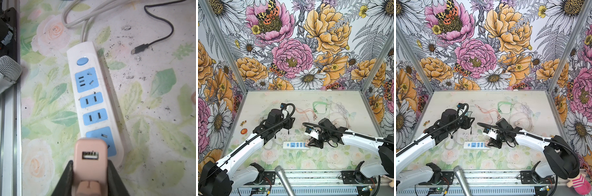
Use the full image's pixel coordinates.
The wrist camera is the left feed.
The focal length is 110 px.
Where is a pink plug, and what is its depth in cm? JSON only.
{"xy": [90, 157], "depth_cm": 7.7}
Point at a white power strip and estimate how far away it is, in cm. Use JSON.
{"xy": [89, 85], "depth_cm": 16.7}
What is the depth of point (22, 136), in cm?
20.3
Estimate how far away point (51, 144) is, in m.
0.186
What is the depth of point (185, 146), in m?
0.144
